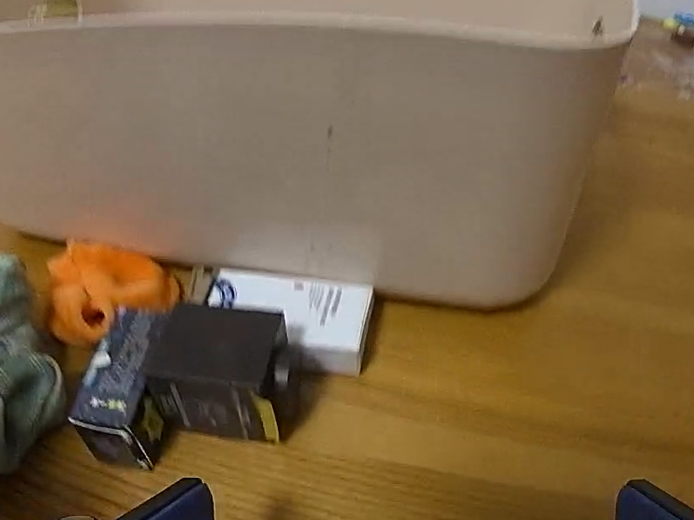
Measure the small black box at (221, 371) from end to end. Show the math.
Physical span ≈ 4.1 cm
Edges: (216, 434), (227, 308)
Span in the image = √((227 - 216)² + (434 - 308)²) = 126 px
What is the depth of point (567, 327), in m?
0.249
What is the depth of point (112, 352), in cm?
19.5
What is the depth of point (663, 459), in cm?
21.0
